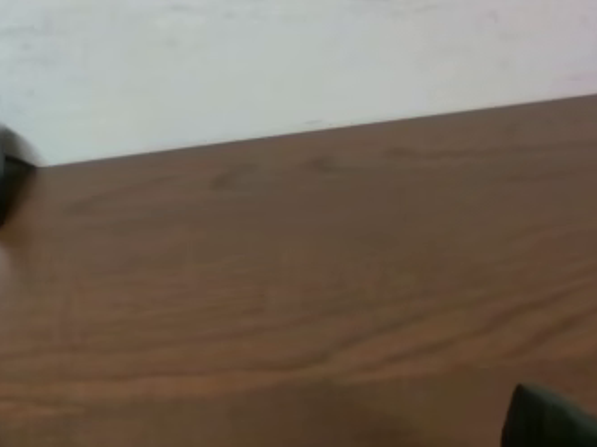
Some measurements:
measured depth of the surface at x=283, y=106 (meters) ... 0.590
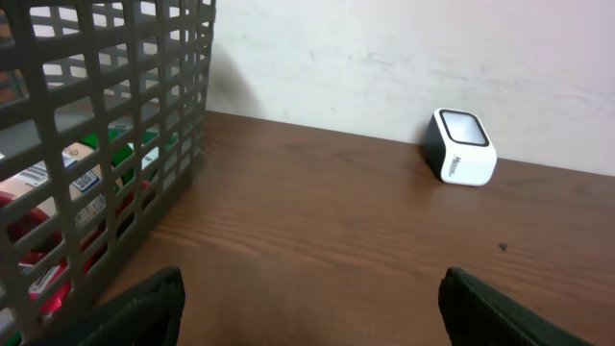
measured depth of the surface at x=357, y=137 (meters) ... 0.600
